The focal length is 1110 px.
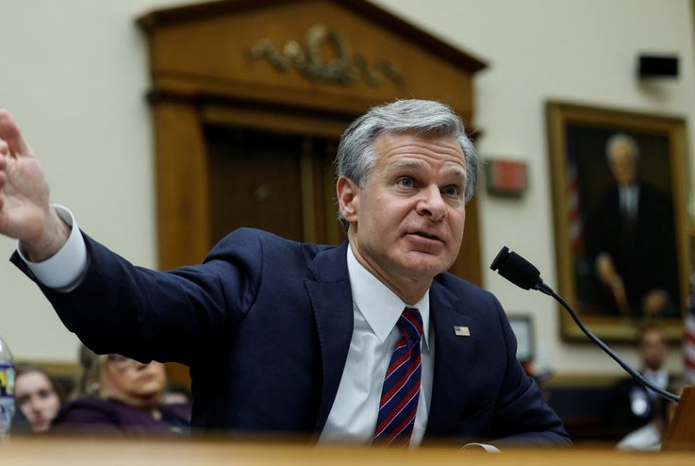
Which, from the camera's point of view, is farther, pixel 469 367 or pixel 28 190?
pixel 469 367

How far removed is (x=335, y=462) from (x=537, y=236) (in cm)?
805

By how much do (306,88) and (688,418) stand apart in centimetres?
560

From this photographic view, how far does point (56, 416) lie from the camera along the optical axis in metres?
4.09

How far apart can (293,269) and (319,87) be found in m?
5.33

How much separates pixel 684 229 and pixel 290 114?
3937 mm

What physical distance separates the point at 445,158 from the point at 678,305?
24.3ft

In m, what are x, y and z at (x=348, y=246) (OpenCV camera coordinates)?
(0.00, 0.03, 2.69)

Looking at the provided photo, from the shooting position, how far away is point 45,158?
21.5 feet

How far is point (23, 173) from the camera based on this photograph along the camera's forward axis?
1792 mm

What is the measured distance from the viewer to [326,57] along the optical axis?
782 centimetres

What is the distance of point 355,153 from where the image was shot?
2.71 m

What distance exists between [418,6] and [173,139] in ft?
8.20

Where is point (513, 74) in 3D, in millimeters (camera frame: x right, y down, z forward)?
(1334, -1278, 8949)

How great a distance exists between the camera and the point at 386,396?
240cm

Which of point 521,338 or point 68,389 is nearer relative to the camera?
point 68,389

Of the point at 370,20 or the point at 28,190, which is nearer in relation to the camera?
the point at 28,190

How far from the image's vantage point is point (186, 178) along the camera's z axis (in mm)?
7082

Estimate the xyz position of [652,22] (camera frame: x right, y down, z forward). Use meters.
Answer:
(2.69, -1.86, 9.84)

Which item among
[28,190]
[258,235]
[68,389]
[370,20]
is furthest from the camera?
[370,20]

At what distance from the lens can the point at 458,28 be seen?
8741mm

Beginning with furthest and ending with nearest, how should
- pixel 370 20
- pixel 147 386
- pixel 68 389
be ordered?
1. pixel 370 20
2. pixel 68 389
3. pixel 147 386

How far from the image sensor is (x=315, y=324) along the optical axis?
95.0 inches
